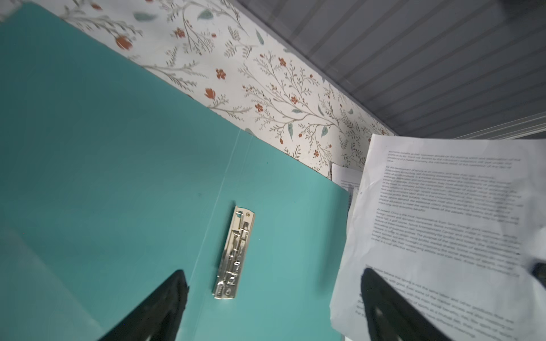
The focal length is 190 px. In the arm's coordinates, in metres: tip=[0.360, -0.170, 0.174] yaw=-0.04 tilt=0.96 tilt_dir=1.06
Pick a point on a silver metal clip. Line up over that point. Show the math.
Silver metal clip: at (235, 253)
Where the gripper would land: (195, 261)
Error right in the image ~ 0.047 m
Error up in the image ~ 0.008 m
Image right, in the arm's axes = (cos(yaw), sin(yaw)) = (cos(-0.04), sin(-0.04)) = (0.999, -0.040)
Image up, in the arm's axes = (-sin(yaw), cos(yaw)) = (0.040, 0.999)
Move = error right * image right + error up * image up = 0.047 * (0.999, -0.040) + 0.008 * (0.040, 0.999) = (0.047, 0.006) m
Goal = tip + move = (0.360, -0.170) + (0.047, 0.006) = (0.407, -0.164) m
Length of the move = sqrt(0.047**2 + 0.006**2) = 0.047 m
Lined up before moving (within 0.02 m)? 0.047 >= 0.02, so no
